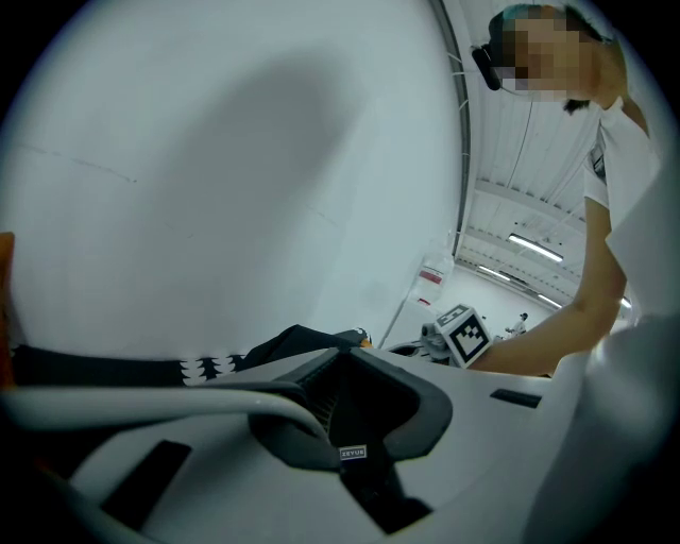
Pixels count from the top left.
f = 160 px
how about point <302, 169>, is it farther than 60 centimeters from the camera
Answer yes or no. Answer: no
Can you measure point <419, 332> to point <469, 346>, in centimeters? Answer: 117.4 centimeters
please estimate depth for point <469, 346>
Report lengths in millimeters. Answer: 177 millimeters
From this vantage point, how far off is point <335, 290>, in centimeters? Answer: 52.9 centimeters
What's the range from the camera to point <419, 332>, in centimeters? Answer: 118.6 centimeters
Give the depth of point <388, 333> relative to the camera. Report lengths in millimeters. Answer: 1332 millimeters
